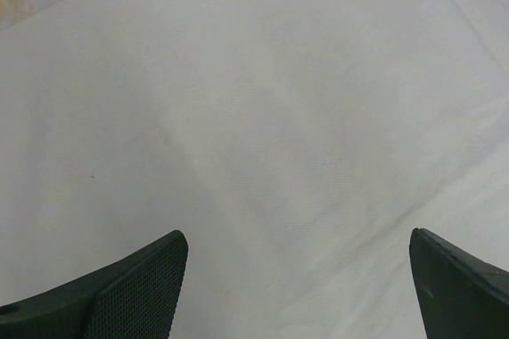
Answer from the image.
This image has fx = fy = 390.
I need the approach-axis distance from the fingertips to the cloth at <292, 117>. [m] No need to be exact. Approximately 0.17 m.
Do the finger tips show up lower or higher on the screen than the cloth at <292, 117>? Lower.
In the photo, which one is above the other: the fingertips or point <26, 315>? The fingertips.
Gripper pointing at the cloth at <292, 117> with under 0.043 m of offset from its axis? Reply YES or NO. NO
